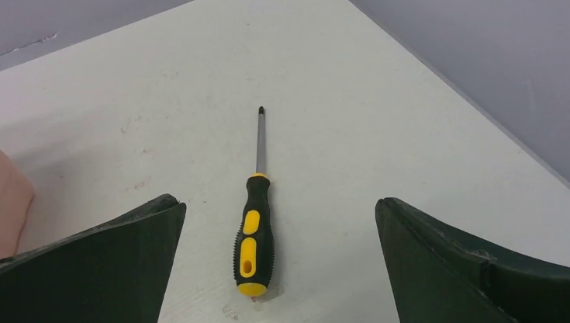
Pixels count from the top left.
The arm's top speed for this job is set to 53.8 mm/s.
Which of these two is further from the camera: the spot at pixel (443, 155), the spot at pixel (529, 263)? Reply in plain English. Answer: It would be the spot at pixel (443, 155).
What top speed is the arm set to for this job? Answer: The arm's top speed is set to 53.8 mm/s.
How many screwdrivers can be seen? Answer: There is one screwdriver.
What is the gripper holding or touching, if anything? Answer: Nothing at all
Which is closer to where the photo was taken from, the spot at pixel (88, 283) or the spot at pixel (199, 65)? Reply in plain English. Answer: Closer: the spot at pixel (88, 283)
Answer this for the image: the screwdriver at (253, 232) closer to the camera than the spot at pixel (324, 109)? (yes/no) Answer: yes
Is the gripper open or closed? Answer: The gripper is open.
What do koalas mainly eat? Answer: Koalas mainly eat eucalyptus leaves.
